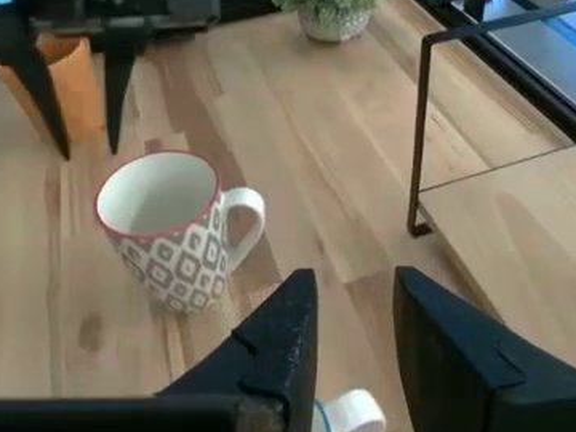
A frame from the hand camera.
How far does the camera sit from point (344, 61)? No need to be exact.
63 cm
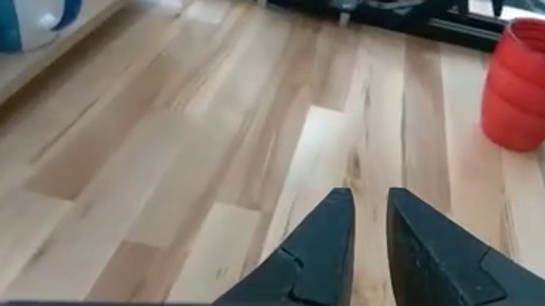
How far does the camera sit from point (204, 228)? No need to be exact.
34 cm
